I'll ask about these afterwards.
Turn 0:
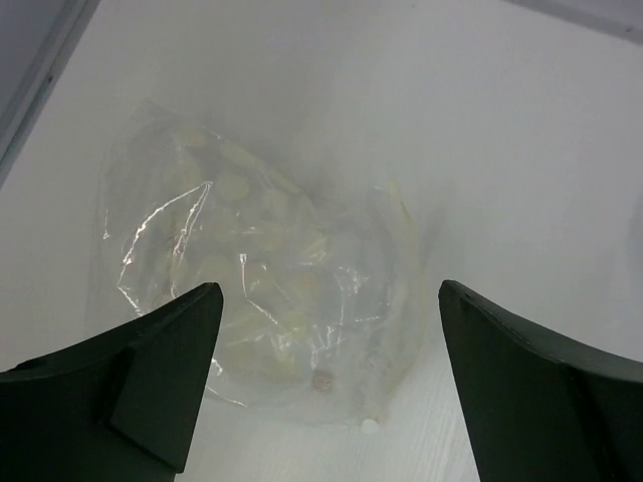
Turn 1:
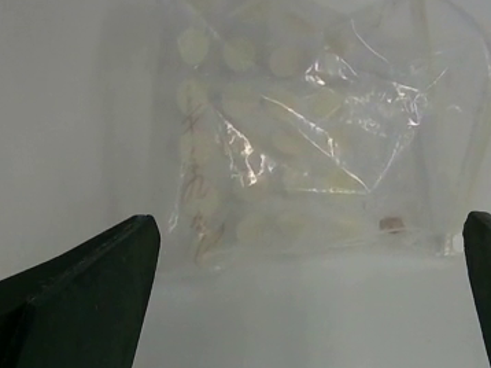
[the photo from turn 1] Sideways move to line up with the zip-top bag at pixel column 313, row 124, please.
3 millimeters to the right
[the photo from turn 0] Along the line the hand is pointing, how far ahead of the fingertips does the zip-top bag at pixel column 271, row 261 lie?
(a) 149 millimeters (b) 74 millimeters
(a)
